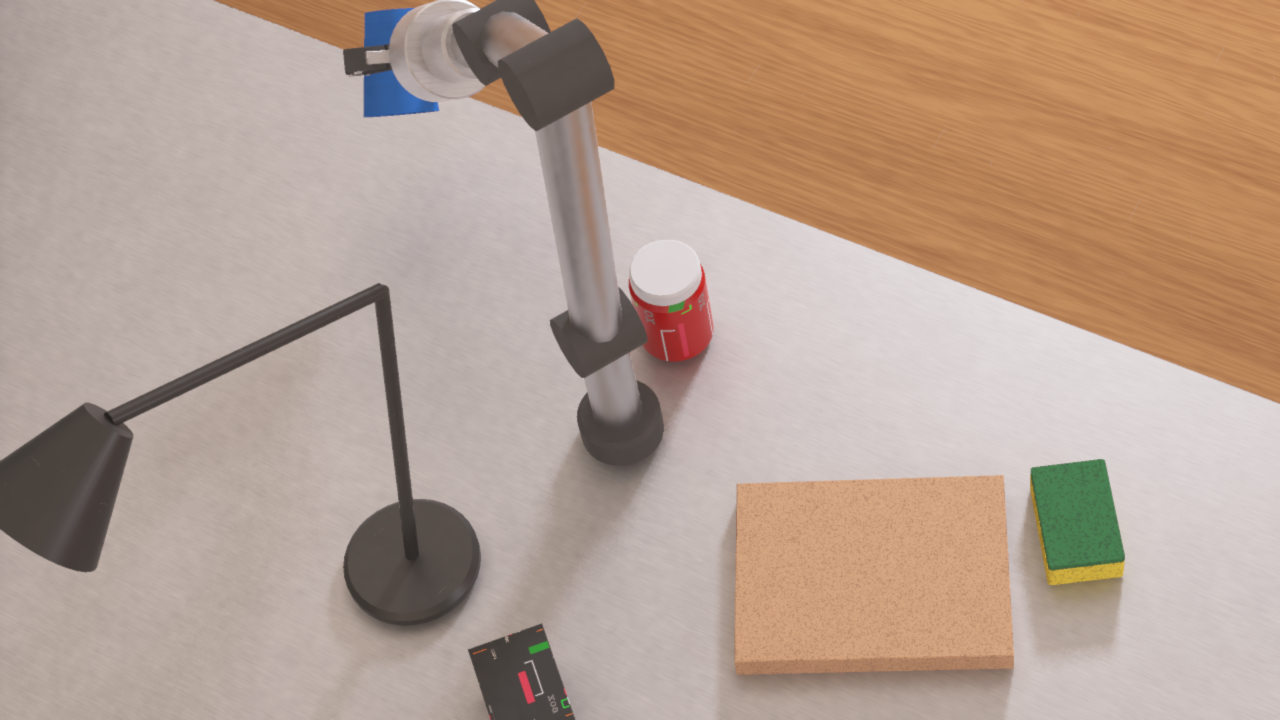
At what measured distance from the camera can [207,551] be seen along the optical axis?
2.075 metres

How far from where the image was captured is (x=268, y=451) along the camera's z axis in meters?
2.124

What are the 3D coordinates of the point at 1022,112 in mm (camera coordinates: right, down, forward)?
(490, -317, 3083)

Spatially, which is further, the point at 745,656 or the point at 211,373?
the point at 745,656

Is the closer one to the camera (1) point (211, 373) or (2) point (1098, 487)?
(1) point (211, 373)

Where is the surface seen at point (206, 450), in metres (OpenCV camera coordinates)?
(-0.384, 0.080, 2.132)

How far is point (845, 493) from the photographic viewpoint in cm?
200.2

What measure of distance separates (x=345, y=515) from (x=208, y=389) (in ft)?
0.637

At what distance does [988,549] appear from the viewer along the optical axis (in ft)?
6.424

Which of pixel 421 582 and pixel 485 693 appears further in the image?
pixel 421 582

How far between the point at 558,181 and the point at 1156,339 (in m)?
1.343

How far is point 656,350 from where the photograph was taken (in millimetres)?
2109

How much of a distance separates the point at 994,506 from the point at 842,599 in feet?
0.493

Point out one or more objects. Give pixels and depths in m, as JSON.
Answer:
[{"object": "box", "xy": [872, 576], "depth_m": 1.957}, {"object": "jar", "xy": [671, 300], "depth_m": 2.042}]

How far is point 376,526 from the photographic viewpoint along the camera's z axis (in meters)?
2.047

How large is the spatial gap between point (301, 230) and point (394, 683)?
487 mm

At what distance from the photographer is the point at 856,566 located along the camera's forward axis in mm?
1964

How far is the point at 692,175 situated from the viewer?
3092mm
